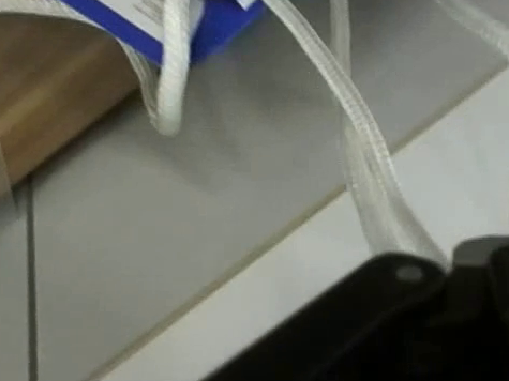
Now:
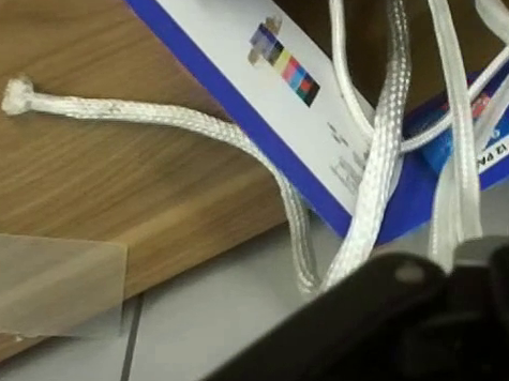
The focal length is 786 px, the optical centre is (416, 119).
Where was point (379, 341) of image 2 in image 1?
on the gripper
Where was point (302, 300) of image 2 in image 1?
[172, 145]
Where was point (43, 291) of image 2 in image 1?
out of view
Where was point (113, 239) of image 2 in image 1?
out of view
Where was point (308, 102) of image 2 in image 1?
out of view
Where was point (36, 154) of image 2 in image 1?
out of view
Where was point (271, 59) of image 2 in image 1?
out of view
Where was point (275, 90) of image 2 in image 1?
out of view
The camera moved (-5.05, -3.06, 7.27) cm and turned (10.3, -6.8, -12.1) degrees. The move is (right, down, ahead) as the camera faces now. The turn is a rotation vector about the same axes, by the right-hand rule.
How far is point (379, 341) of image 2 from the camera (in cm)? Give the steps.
Same point in image 1: it moves with the camera, so can't triangulate
Depth by eye ~ 10.6 cm
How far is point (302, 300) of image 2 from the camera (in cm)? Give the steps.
Same point in image 1: (172, 145)
Lens distortion: small
Without the rotation = (172, 145) rotated by (-10.3, 6.8, 12.1) degrees = (253, 243)
Parallax in y = 243 - 300 = -57 px
Pixels from centre = 243 - 119 = 124 px
Depth = (focal length * move down - pixels from centre * move ahead) / parallax = (786 * (-3.06) - 124 * 7.27) / (-57) = (-2405.16 - 901.48) / (-57) = -3306.64 / (-57) = 58.0 cm
